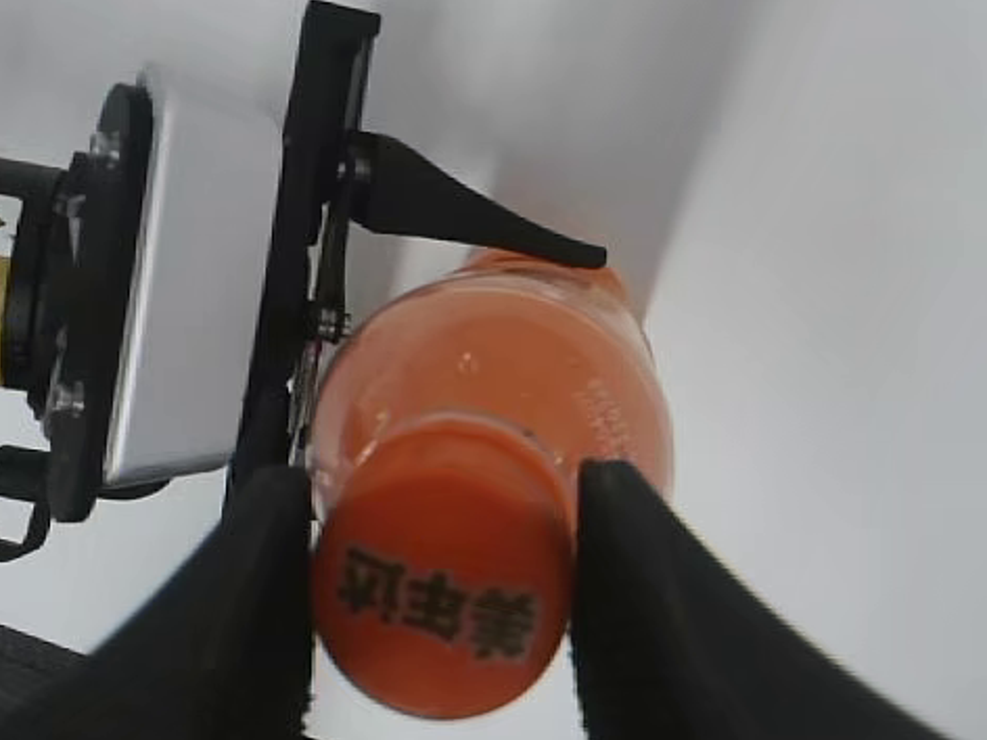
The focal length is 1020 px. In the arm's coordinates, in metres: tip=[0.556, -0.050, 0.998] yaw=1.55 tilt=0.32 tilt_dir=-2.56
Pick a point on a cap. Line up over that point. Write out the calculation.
Cap: pixel (442, 590)
Going straight down, the gripper lands at: (448, 544)
Gap right in the picture: about 0.001 m
Gap up in the picture: about -0.001 m
Picture right, in the arm's axes = (cos(yaw), sin(yaw)) = (cos(1.55), sin(1.55)) = (0.021, 1.000)
Picture up, in the arm's axes = (-sin(yaw), cos(yaw)) = (-1.000, 0.021)
Move = gap right * picture right + gap up * picture up = 0.001 * (0.021, 1.000) + (-0.001) * (-1.000, 0.021) = (0.001, 0.001) m
Goal = tip + move = (0.556, -0.050) + (0.001, 0.001) = (0.557, -0.049) m
Distance to move = sqrt(0.001^2 + 0.001^2) = 0.001 m
Lined up already (within 0.02 m)? 0.001 < 0.02, so yes
